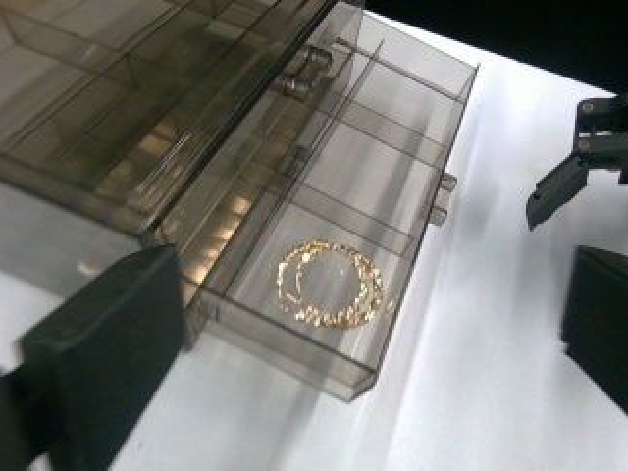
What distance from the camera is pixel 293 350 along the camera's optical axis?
0.551ft

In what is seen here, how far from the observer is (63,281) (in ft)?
0.631

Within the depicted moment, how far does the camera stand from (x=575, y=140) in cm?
21.7

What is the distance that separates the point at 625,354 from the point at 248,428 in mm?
164

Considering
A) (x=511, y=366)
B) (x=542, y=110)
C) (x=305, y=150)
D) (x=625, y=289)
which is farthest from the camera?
(x=542, y=110)

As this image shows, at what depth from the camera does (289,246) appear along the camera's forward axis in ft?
0.814

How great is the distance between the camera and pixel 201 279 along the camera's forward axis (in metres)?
0.180

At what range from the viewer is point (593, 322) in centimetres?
7.7

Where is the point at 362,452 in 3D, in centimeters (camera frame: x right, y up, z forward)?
(2.2, -10.0, 19.4)

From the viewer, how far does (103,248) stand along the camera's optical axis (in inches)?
5.64

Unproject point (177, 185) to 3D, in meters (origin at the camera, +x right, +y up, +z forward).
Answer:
(-0.042, 0.016, 0.134)

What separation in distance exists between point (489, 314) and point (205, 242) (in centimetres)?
16.5

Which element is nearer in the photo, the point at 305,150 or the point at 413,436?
the point at 413,436

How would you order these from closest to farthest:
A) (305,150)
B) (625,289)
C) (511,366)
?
(625,289), (511,366), (305,150)

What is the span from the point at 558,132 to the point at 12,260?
373 millimetres

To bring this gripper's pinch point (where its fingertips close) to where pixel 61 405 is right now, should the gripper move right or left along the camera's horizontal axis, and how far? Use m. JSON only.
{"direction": "left", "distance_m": 0.048}

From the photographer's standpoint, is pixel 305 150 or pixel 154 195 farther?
pixel 305 150

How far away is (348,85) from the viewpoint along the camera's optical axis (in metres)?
0.316

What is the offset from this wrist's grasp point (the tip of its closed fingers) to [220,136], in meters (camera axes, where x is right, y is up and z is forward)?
(-0.048, 0.042, 0.037)

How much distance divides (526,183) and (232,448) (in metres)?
0.256

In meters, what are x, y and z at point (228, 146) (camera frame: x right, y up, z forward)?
(-0.031, 0.032, 0.156)

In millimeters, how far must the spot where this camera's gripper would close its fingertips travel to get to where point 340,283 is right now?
128

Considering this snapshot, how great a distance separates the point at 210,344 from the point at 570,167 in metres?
0.203

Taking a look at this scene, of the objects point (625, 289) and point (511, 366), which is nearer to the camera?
point (625, 289)

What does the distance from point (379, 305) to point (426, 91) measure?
19.5 centimetres

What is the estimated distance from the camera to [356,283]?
0.240m

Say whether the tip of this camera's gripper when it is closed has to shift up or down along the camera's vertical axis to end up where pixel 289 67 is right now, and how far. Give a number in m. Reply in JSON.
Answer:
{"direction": "up", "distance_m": 0.082}
